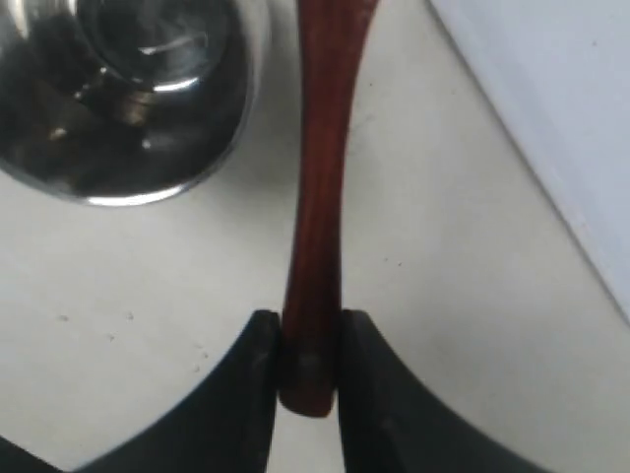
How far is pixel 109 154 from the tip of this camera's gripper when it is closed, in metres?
0.076

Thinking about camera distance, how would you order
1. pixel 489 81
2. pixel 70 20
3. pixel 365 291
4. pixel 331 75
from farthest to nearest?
1. pixel 365 291
2. pixel 489 81
3. pixel 70 20
4. pixel 331 75

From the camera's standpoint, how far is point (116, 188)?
0.390ft

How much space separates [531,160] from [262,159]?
109 mm

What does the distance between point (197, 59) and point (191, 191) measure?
0.054m

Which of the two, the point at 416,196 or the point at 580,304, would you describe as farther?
the point at 580,304

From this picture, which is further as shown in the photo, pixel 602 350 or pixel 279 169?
pixel 602 350

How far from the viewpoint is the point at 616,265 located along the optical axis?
0.765 ft

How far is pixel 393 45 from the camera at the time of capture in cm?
17.5

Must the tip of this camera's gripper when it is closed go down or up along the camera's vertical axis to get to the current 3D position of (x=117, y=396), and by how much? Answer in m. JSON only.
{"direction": "down", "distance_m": 0.062}

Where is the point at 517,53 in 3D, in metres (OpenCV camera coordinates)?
(0.074, -0.059, 0.179)

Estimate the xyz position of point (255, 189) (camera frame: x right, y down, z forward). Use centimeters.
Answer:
(-2.4, -1.1, 19.9)

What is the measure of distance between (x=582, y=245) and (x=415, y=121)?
10.4 centimetres

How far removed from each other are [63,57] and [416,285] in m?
0.172

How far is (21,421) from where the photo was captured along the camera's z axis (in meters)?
0.257

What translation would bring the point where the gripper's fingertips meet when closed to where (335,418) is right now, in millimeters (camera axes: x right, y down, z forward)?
(13, 84, 160)

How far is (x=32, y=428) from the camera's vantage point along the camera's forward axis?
260mm

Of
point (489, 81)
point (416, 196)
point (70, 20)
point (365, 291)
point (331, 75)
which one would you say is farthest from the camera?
point (365, 291)

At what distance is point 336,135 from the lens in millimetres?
90

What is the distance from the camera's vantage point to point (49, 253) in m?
0.206

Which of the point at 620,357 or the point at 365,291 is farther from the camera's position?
the point at 620,357

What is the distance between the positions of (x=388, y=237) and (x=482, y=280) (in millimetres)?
56

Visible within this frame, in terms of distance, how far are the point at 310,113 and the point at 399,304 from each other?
169mm

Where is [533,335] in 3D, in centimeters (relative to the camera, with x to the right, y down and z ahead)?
(11.6, 6.3, 25.8)

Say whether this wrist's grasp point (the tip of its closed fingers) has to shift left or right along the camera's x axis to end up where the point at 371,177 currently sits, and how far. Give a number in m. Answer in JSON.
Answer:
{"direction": "right", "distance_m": 0.025}

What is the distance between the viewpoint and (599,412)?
0.298m

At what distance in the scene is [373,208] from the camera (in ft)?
0.688
